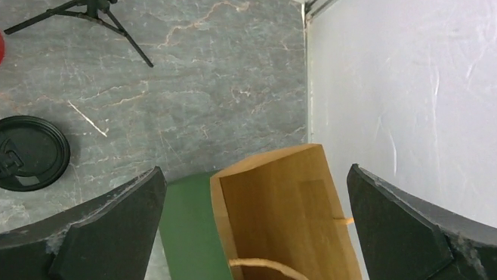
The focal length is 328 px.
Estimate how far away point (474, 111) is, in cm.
40.0
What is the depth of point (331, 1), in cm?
67.5
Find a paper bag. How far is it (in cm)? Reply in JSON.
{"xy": [280, 220], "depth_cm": 37.1}
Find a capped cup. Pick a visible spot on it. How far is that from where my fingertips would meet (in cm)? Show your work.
Where the fingertips would meet: pixel (255, 174), depth ≈ 15.0 cm
Capped cup: pixel (22, 153), depth ≈ 39.5 cm
Ahead = object depth - fingertip depth = 39.5 - 15.0 = 24.5 cm
Right of the fingertips ≈ -28.8 cm
Down from the fingertips ≈ 0.2 cm
Distance = √(ahead² + right² + down²) = √(24.5² + (-28.8)² + 0.2²) = 37.8 cm
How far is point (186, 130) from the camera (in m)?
0.52
